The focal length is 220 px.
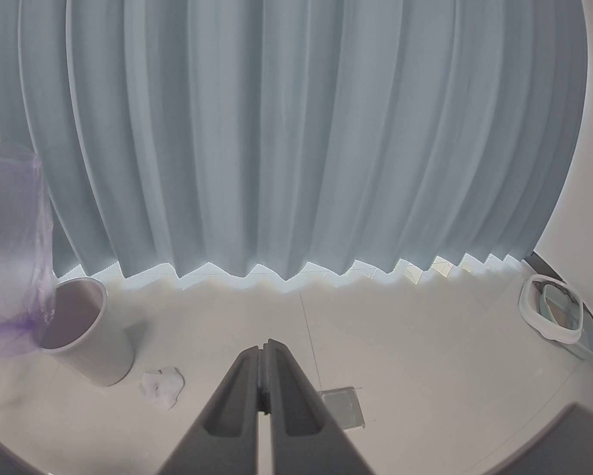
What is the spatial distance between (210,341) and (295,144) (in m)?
0.57

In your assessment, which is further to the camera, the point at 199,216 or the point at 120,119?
the point at 199,216

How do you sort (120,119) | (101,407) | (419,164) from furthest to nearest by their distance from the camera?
(419,164), (120,119), (101,407)

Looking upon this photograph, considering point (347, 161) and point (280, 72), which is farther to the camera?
point (347, 161)

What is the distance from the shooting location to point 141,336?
516 millimetres

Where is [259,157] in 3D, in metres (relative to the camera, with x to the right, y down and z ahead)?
(-0.096, -0.214, 0.572)

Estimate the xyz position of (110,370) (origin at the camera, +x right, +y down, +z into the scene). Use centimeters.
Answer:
(-42.3, 31.7, 36.5)

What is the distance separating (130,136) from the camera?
47.7cm

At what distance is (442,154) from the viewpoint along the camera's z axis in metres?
0.58

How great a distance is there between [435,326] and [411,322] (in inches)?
3.32

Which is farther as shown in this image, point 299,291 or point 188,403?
point 299,291

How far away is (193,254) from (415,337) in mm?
756

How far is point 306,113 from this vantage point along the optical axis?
480 millimetres

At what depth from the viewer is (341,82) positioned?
486mm

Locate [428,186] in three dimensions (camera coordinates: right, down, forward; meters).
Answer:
(0.408, -0.154, 0.634)

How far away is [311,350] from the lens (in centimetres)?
56.7

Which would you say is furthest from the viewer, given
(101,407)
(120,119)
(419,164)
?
(419,164)

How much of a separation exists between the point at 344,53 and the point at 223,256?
0.68 metres

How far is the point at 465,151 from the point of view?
0.57 meters

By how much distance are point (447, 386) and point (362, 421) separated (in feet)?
0.87

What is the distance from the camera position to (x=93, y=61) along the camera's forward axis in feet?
1.05

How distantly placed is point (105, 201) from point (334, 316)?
76.2cm

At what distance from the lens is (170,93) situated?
0.43 m
